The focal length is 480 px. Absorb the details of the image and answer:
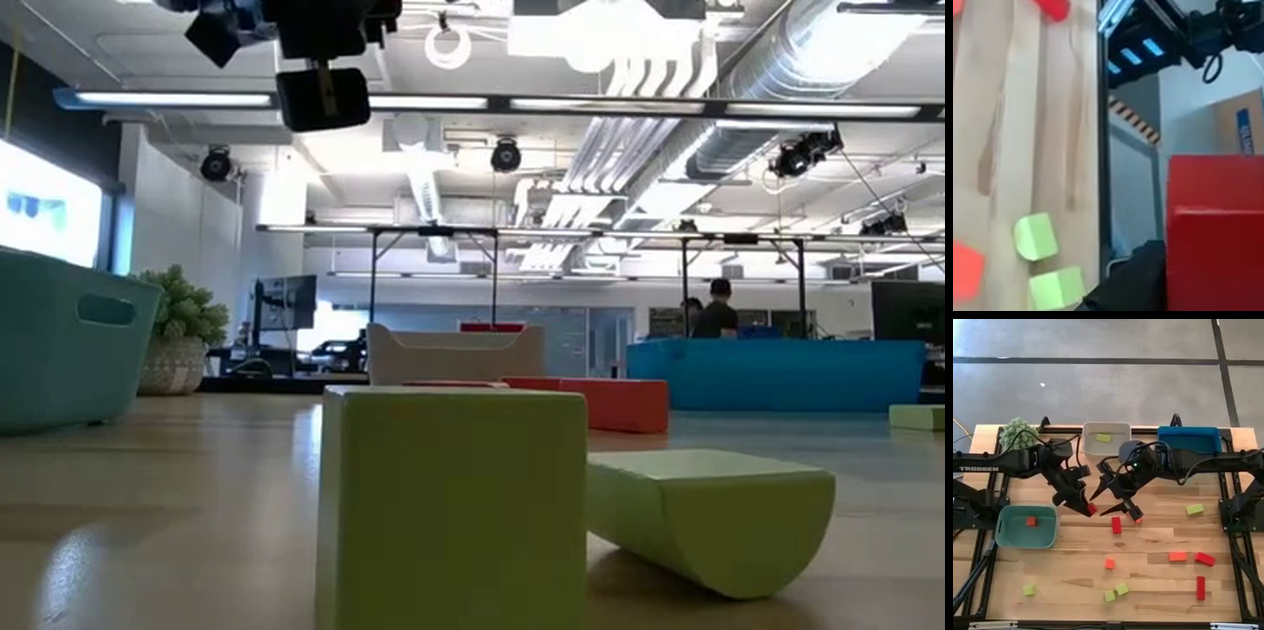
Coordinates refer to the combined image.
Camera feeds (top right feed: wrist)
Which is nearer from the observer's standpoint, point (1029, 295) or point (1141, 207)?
point (1029, 295)

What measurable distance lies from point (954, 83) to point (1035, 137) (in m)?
0.088

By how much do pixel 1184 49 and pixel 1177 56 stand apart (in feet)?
0.061

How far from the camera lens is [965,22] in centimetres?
44.5

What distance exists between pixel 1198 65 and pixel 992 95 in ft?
1.588

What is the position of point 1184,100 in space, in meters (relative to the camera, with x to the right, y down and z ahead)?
(0.491, -0.352, 3.039)

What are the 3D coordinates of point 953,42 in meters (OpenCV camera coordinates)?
(-0.123, -0.092, 0.427)

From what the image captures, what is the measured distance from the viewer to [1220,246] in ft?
0.260

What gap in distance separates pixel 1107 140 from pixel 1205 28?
353 millimetres

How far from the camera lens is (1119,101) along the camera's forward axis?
231.2 centimetres

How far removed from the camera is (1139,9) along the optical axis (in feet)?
2.408

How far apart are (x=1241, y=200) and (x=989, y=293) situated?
33.2 centimetres

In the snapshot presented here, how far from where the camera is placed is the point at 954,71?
41.9 centimetres

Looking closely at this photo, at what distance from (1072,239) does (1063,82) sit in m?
0.170

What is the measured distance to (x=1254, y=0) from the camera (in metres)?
0.797

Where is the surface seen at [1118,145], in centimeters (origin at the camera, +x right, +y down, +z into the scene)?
(5.3, -4.2, 221.2)

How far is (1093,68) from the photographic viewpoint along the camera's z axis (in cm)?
58.9

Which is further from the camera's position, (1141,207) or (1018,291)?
(1141,207)

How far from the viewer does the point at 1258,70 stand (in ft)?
10.855

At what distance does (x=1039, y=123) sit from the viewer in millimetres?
483
